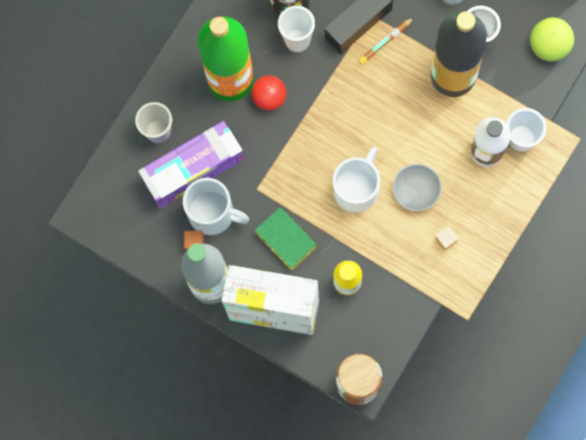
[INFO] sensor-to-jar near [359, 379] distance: 280cm
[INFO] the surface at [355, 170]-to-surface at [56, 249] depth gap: 81cm
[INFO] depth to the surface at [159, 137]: 296cm
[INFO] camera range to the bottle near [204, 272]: 274cm
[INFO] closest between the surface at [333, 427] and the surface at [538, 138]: The surface at [538, 138]
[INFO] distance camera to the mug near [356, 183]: 299cm
